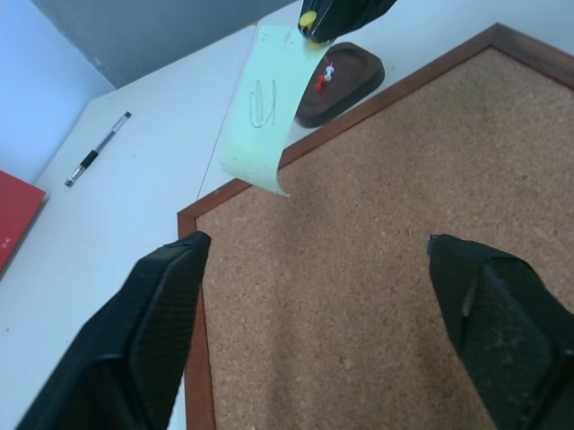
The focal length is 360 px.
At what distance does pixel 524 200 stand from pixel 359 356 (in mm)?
113

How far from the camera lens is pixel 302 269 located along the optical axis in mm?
213

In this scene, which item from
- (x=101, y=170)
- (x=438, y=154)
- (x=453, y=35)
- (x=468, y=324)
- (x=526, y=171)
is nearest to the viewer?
(x=468, y=324)

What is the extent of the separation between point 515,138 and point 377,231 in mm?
93

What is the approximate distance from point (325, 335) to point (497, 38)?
23.5 centimetres

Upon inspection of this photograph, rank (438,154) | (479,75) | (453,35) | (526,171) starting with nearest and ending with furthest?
(526,171) < (438,154) < (479,75) < (453,35)

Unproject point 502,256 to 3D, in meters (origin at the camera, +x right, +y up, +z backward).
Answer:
(0.045, -0.008, -0.074)

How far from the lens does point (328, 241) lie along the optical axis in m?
0.215

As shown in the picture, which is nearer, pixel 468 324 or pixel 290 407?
pixel 468 324

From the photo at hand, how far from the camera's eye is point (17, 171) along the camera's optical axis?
1.830 ft

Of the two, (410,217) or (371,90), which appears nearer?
(410,217)

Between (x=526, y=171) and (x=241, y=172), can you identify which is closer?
(x=241, y=172)

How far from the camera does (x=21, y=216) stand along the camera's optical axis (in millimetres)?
460

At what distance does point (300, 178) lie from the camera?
0.850 ft

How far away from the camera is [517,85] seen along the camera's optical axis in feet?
0.709

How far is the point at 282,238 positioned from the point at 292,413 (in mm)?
104

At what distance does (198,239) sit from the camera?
0.098 m

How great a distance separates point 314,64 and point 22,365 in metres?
0.351

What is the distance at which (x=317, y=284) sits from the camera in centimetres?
20.2

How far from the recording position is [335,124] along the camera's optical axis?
0.273 metres

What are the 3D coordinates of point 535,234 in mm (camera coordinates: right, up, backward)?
(116, -8, -163)

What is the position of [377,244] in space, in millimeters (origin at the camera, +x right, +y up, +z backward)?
(50, -15, -199)

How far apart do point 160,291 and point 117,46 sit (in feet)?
2.520
